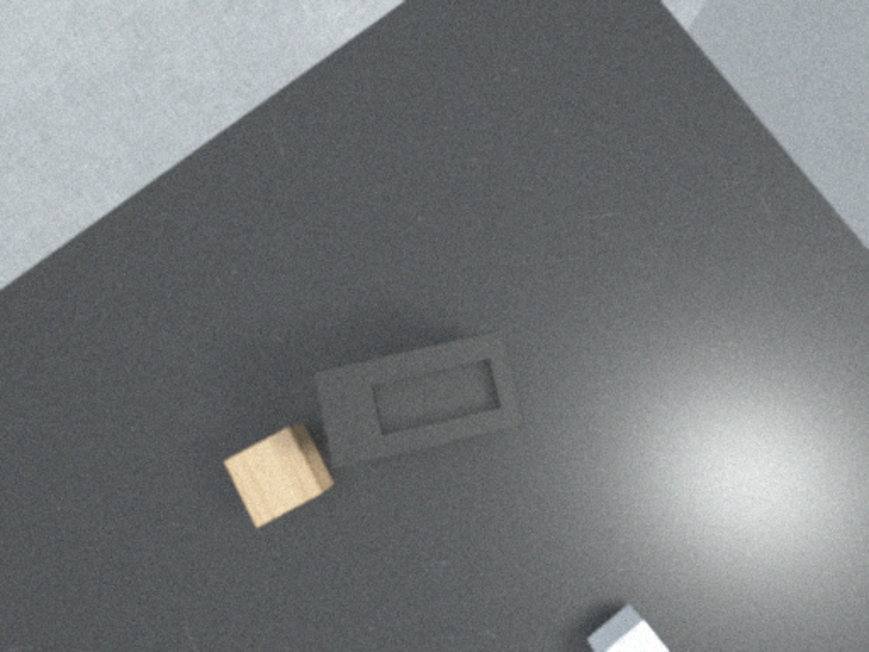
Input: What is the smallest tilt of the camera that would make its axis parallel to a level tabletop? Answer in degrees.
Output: 84
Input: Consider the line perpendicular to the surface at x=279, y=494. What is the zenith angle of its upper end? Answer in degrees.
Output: 0
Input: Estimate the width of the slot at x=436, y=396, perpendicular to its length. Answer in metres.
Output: 0.02
